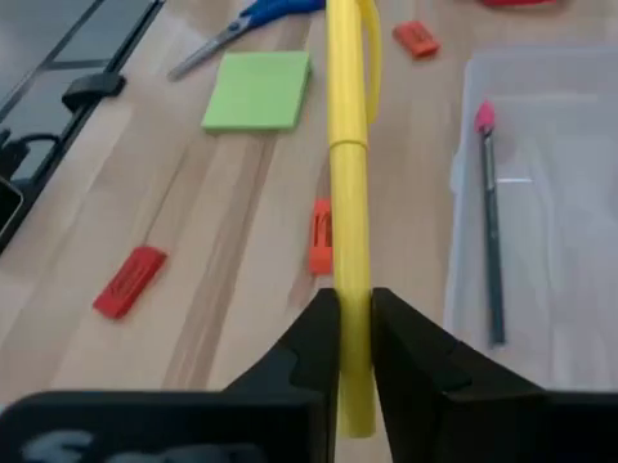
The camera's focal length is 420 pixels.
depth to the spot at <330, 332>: 0.08 m
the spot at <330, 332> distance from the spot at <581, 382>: 0.16 m
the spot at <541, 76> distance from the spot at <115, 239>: 0.31 m
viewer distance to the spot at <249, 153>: 0.31 m
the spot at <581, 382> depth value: 0.18 m
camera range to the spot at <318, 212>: 0.26 m
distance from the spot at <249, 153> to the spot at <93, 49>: 2.25 m
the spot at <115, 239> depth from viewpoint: 0.29 m
